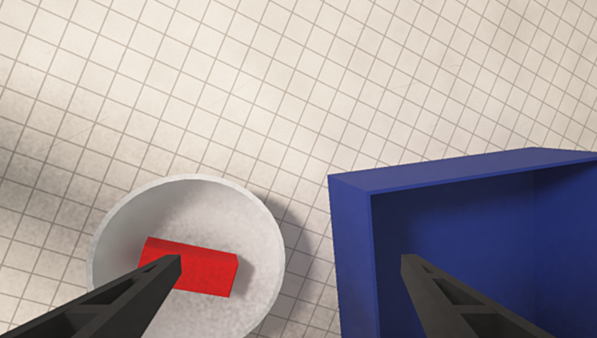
Measured from the camera, the spot at (589,19) sits behind the block located at (196,266) by 3 inches.
Going straight from the bowl located at (200,224) to the bin located at (480,241) covers 8 inches.
The range offset of the bin located at (480,241) beyond the bowl located at (200,224) is 2 inches.
The actual distance between the block located at (196,266) and the spot at (346,35) is close to 7 inches.
From the spot at (116,260) to the spot at (589,19) it is 15 inches.
Taking depth into account, the spot at (27,236) and the spot at (121,108) are 4 inches apart.
Measured point to point, the spot at (135,37) and the spot at (180,176) are 3 inches apart.
The depth of the spot at (180,176) is 8 inches.
